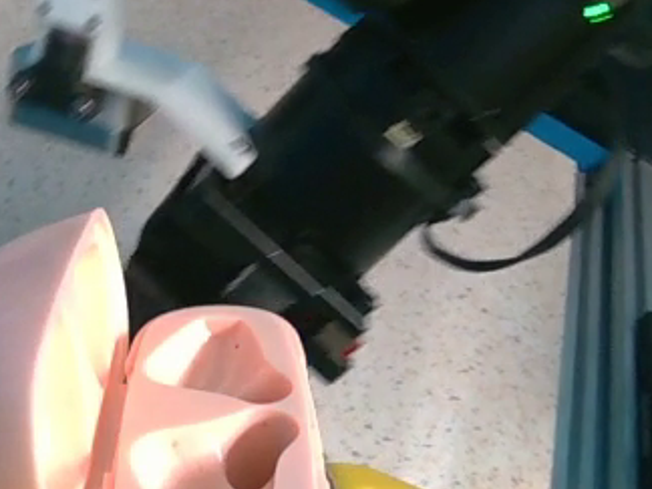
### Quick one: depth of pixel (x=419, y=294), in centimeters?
45.8

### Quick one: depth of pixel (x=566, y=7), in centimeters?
20.1

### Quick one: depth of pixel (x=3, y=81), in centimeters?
41.2

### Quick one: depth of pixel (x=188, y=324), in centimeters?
9.3

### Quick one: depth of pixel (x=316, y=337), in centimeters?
21.1

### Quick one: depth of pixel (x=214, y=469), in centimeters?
7.6

